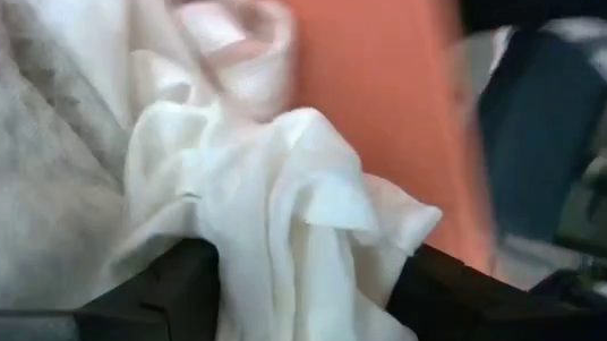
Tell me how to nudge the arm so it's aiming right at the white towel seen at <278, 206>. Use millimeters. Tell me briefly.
Shift it 6 millimetres left and 20 millimetres up.

